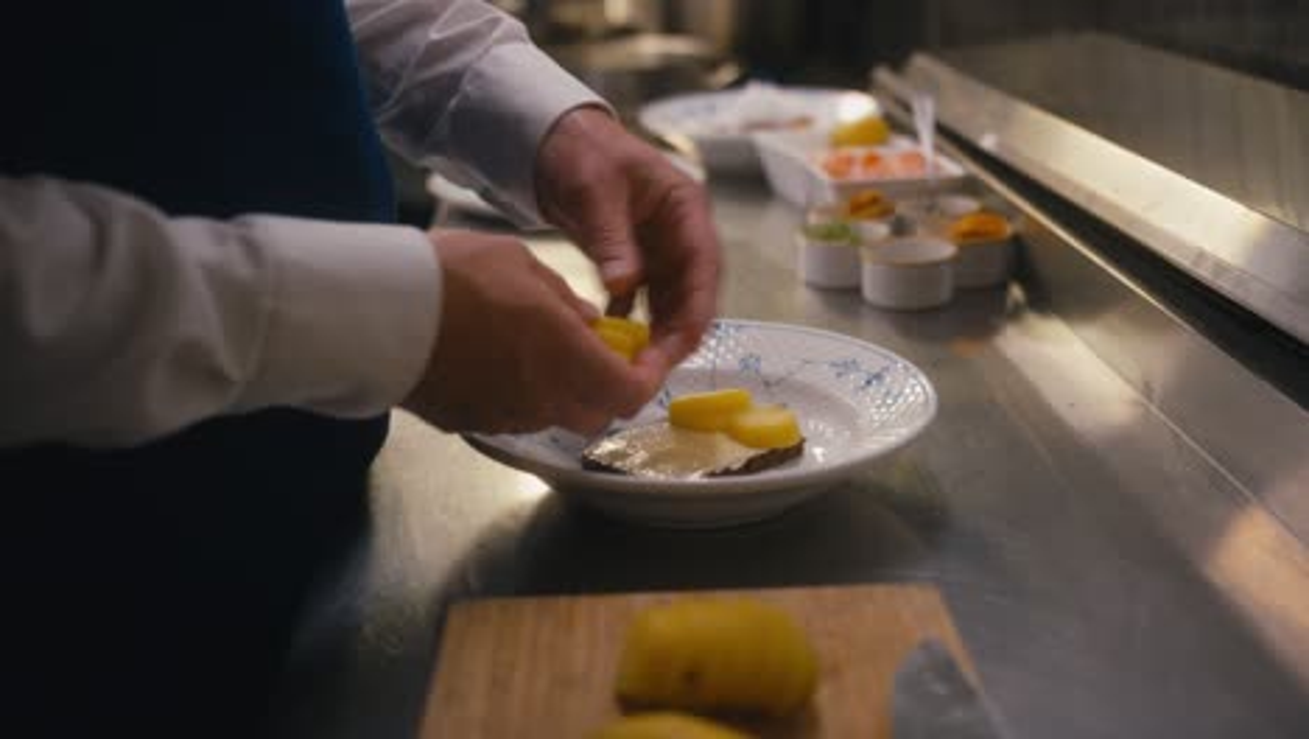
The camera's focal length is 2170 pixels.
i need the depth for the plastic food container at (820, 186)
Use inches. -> 64.5 in
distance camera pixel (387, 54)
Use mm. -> 1241 mm
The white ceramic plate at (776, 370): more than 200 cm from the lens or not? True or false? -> false
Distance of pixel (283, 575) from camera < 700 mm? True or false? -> false
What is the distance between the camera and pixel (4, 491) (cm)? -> 89.7 cm
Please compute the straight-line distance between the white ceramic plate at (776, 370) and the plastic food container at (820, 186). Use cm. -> 46.2 cm
